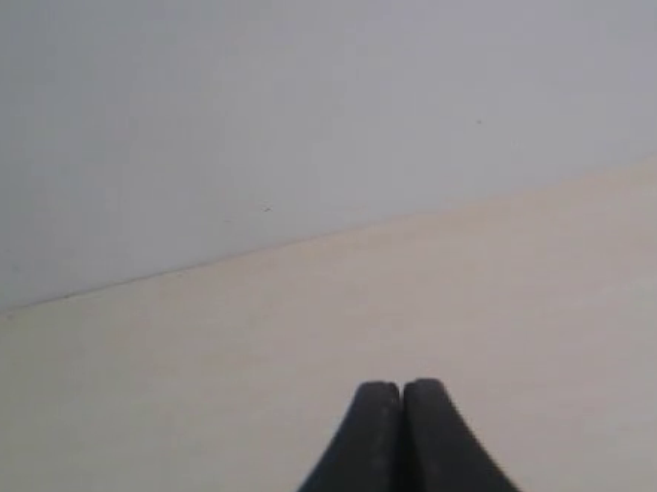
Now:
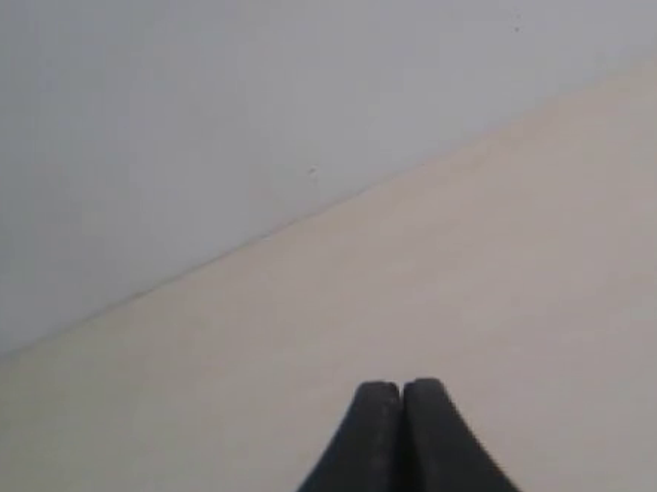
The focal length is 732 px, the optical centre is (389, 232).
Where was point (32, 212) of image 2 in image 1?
out of view
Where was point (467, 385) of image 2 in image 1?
hidden
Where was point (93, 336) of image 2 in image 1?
[4, 323]
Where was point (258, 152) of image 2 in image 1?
[212, 179]
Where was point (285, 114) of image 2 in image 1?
[246, 148]
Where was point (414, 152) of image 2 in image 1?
[359, 209]
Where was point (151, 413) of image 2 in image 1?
[51, 408]
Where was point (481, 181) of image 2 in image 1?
[415, 248]
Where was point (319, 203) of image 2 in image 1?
[259, 238]
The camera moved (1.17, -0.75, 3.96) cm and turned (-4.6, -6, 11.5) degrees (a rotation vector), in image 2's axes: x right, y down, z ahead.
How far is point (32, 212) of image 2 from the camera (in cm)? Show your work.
In image 1: out of view, so can't triangulate
Estimated depth ≈ 66.5 cm
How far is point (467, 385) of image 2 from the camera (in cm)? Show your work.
In image 1: hidden, so can't triangulate
Estimated depth ≈ 47.4 cm
